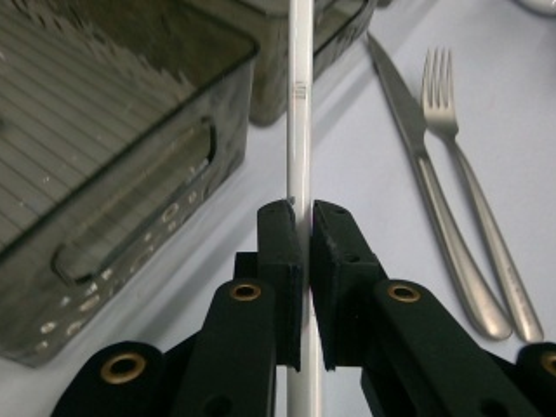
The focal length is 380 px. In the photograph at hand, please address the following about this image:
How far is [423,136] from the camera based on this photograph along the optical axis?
25.2 cm

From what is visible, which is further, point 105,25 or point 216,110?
point 105,25

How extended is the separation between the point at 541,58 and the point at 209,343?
37.6cm

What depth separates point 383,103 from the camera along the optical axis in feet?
0.880

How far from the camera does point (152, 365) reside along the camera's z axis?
56 mm

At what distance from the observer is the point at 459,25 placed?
12.96 inches

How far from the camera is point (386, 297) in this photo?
0.070 meters

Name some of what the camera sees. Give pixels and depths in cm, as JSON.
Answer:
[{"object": "chopstick", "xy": [299, 105], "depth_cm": 12.3}]

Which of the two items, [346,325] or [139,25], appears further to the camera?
[139,25]

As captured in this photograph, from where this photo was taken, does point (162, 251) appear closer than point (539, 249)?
Yes

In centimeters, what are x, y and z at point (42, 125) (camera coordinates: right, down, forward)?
(-14.1, -4.9, 22.1)

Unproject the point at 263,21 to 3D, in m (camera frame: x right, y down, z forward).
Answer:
(-0.007, -0.089, 0.179)

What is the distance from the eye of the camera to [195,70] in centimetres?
20.0

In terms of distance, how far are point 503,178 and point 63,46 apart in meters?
0.308

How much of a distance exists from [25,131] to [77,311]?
0.417 feet

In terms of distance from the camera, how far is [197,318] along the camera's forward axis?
0.179 meters

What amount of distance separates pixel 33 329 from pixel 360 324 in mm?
123

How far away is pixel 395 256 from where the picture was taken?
0.208 metres
